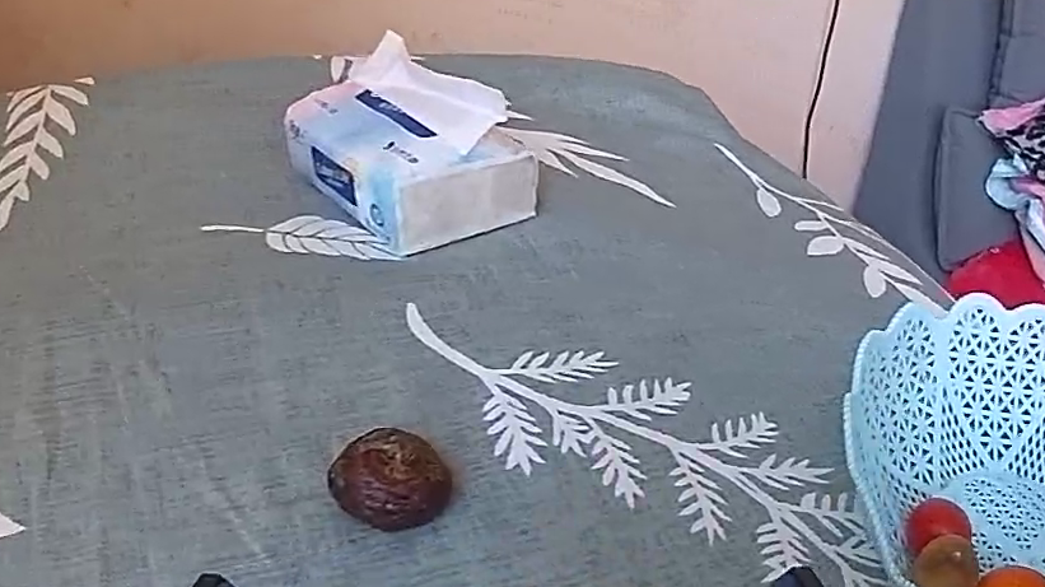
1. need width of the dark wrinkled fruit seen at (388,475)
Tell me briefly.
Something like 0.038 m.
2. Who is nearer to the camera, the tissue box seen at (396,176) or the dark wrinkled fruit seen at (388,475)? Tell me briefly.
Closer: the dark wrinkled fruit
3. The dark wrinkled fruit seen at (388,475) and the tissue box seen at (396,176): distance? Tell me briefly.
My estimate is 0.169 m.
